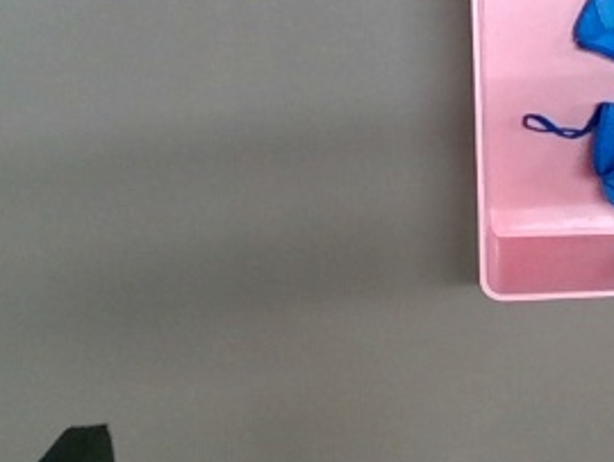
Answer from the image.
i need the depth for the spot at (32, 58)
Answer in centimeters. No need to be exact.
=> It's roughly 66 cm from the lens.
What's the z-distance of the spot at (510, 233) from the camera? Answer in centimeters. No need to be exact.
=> About 64 cm from the camera.
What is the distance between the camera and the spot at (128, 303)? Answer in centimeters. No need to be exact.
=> Roughly 70 cm.
